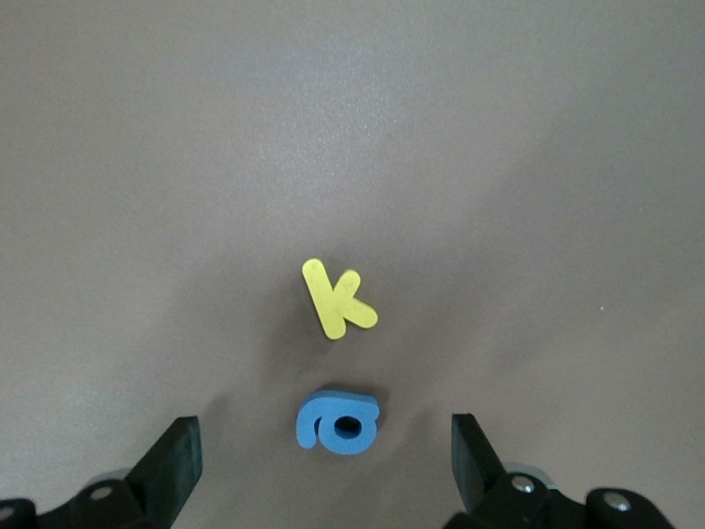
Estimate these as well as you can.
How far ahead along the tool axis is the small blue letter at 338,418 from the TCP, in m? -> Approximately 0.009 m
My fingers vs the small blue letter at 338,418: how far apart, left to right, in m? -> Right by 0.004 m
